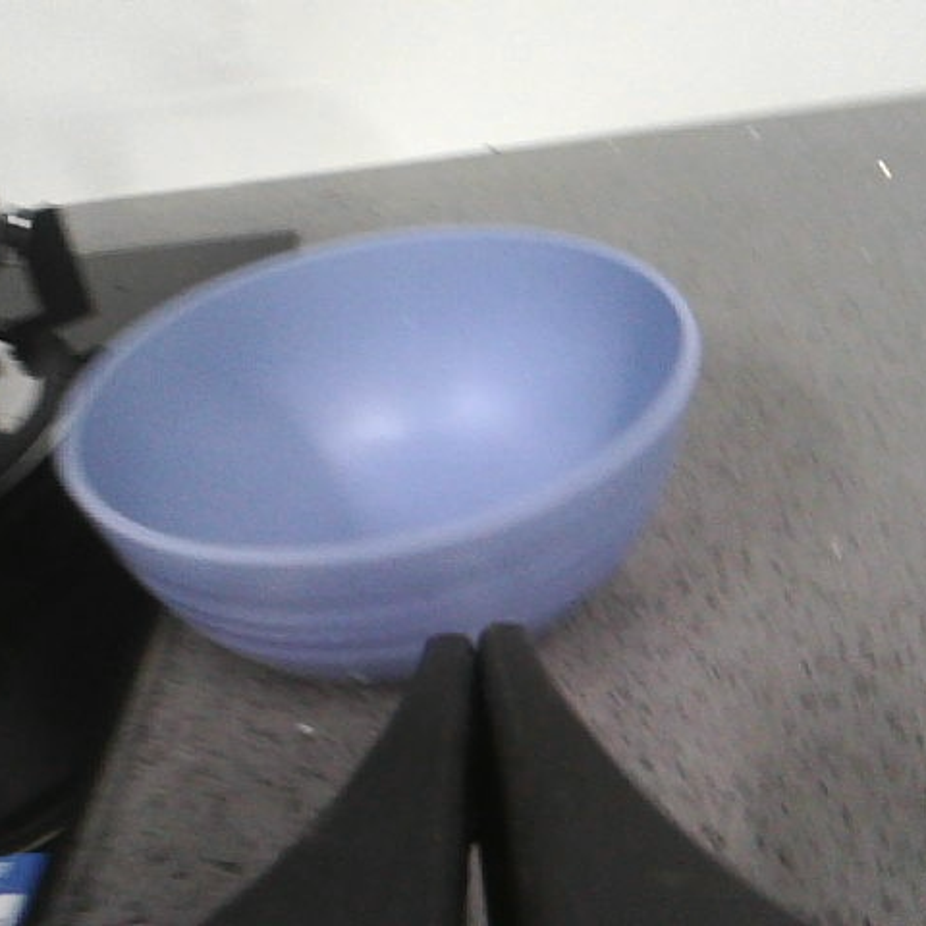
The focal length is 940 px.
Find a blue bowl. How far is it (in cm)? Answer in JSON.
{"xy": [359, 448], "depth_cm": 28.5}
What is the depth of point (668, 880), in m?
0.07
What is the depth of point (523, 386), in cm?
28.4
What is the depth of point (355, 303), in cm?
29.0
